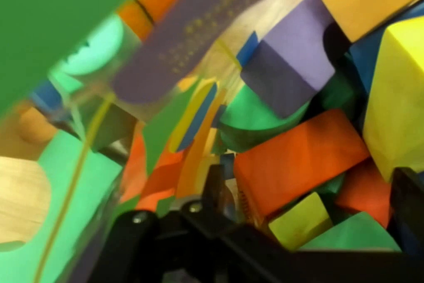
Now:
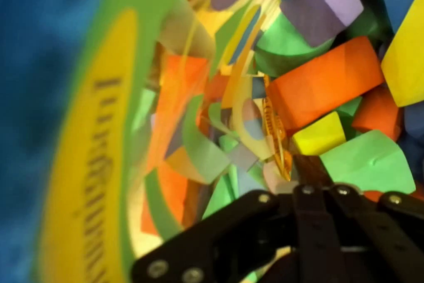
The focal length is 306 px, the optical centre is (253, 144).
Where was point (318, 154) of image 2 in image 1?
[300, 244]
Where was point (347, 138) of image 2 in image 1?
[334, 222]
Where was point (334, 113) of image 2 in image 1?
[315, 194]
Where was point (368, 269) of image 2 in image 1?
on the gripper
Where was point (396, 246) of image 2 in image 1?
on the gripper
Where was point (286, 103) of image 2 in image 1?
[252, 185]
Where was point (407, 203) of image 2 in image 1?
on the gripper
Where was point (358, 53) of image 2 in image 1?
[335, 122]
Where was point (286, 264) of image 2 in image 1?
on the gripper
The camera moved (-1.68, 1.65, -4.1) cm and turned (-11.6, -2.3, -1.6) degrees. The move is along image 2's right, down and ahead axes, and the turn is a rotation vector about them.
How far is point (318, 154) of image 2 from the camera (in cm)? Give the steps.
Match in image 1: (300, 244)
Lens distortion: small
Corrected for the turn = (300, 244) rotated by (11.6, 2.3, 1.6) degrees = (308, 181)
Parallax in y = 181 - 154 = 27 px
Pixels from centre = 181 - 144 = 37 px
Depth = (focal length · move down - pixels from centre · move ahead) / parallax = (306 · 1.65 - 37 · (-4.1)) / 27 = (504.9 - (-151.7)) / 27 = 656.6 / 27 = 24.3 cm
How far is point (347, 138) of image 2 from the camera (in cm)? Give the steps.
Match in image 1: (334, 222)
Lens distortion: small
Corrected for the turn = (334, 222) rotated by (11.6, 2.3, 1.6) degrees = (343, 161)
Parallax in y = 161 - 138 = 23 px
Pixels from centre = 161 - 144 = 17 px
Depth = (focal length · move down - pixels from centre · move ahead) / parallax = (306 · 1.65 - 17 · (-4.1)) / 23 = (504.9 - (-69.7)) / 23 = 574.6 / 23 = 25.0 cm
